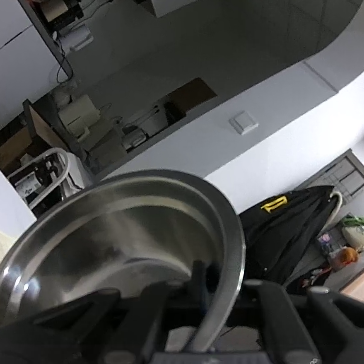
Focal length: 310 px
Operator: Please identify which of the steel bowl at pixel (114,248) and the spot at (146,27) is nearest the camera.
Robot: steel bowl at pixel (114,248)
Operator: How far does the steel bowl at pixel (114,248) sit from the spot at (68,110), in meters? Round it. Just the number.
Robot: 2.1
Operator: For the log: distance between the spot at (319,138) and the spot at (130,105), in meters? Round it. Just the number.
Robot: 1.5
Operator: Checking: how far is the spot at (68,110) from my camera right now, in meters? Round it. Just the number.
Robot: 2.0
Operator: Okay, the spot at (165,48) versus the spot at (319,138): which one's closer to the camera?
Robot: spot at (319,138)
